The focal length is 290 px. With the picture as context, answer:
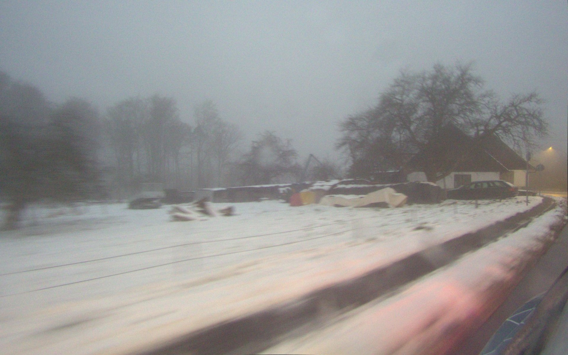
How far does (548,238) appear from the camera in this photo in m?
6.77

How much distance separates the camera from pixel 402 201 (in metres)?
17.2

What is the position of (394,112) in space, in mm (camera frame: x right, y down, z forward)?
(9573, -5001, 24626)

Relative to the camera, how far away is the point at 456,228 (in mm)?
7214

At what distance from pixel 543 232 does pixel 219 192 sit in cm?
2824

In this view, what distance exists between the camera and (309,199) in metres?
22.4

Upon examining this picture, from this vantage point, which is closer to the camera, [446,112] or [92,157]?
[92,157]

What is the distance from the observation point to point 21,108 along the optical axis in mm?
13166

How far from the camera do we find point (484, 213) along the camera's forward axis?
32.3ft

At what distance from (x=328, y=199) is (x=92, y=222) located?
13.7 meters

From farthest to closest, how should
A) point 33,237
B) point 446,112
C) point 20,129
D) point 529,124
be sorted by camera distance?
point 446,112 → point 529,124 → point 20,129 → point 33,237

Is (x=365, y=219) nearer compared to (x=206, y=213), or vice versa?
(x=365, y=219)

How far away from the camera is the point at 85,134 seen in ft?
43.3

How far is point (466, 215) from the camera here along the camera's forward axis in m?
9.45

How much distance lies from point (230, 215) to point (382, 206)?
9.28 meters

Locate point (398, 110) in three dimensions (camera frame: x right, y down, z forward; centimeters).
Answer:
(930, -483, 2318)

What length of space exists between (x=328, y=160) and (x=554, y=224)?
89.8 ft

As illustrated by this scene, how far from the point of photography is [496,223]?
873cm

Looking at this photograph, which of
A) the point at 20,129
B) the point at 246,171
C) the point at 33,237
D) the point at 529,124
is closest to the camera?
the point at 33,237

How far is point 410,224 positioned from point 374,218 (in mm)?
2511

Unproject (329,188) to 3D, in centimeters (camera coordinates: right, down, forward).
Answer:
(414, 118, 2455)

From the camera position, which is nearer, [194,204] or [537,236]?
[537,236]

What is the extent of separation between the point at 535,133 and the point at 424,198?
847 cm
